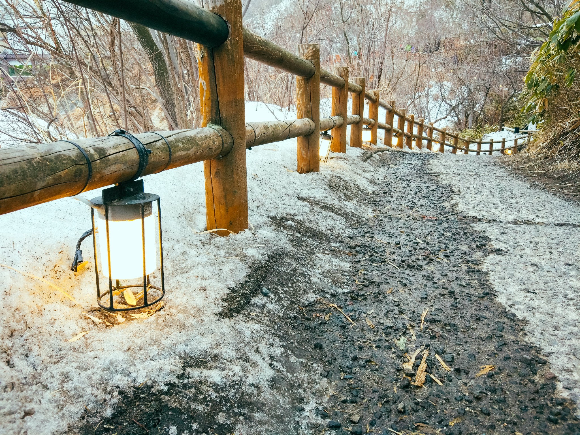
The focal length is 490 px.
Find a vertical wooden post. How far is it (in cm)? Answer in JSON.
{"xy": [308, 111], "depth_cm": 286.7}
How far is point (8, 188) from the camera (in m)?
1.09
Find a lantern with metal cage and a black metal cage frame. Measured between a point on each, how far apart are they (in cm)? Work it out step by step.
Lantern with metal cage: pixel (126, 246), depth: about 132.1 cm
Black metal cage frame: pixel (105, 210), depth: about 128.9 cm
Difference across the image: about 10.7 cm
Depth difference = 132.1 - 128.9 = 3.2 cm
Total distance = sqrt(difference across the image^2 + depth difference^2) = sqrt(10.7^2 + 3.2^2) = 11.2 cm
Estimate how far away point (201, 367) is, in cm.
128.0
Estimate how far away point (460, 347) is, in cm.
149.4
